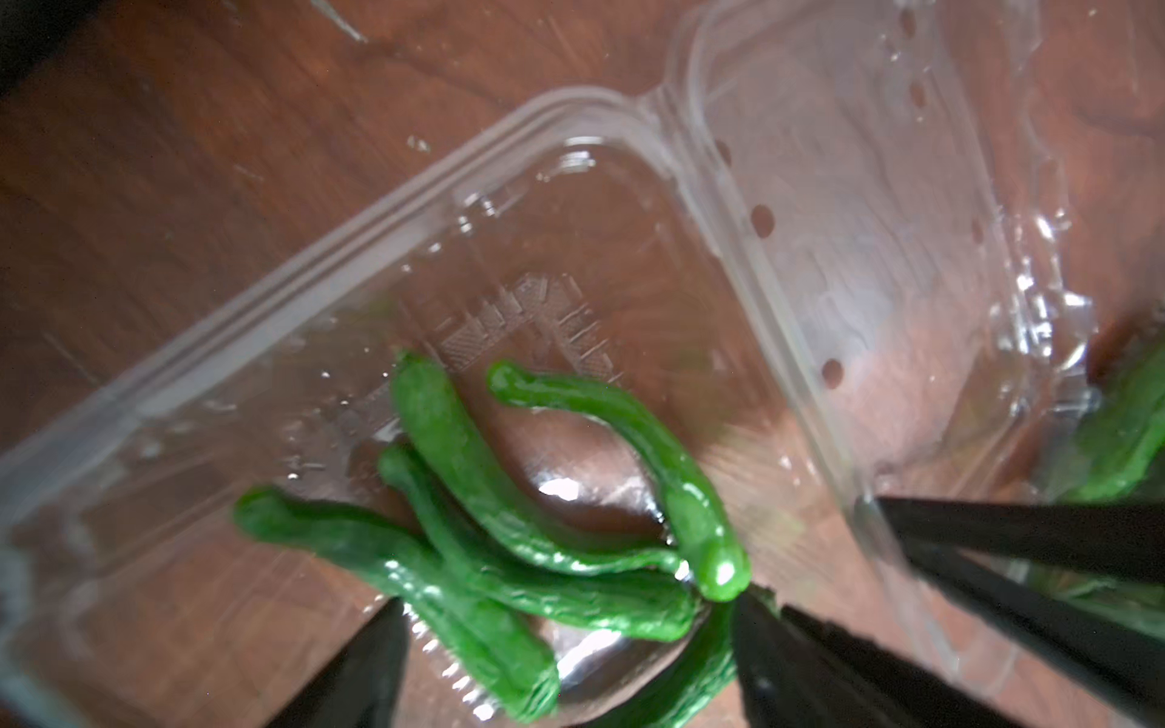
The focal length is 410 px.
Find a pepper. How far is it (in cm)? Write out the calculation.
Location: (487, 635)
Opposite edges: (260, 486), (558, 692)
Size in pixels = √((558 − 260)² + (692 − 486)²) = 362 px
Physical size ≈ 10.5 cm
Distance = focal length × physical size ÷ size in pixels = 410 × 10.5 ÷ 362 = 11.9 cm
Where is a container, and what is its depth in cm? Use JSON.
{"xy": [859, 256], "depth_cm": 13.4}
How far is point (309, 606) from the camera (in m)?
0.131
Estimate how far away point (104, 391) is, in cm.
11.1
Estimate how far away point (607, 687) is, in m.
0.151
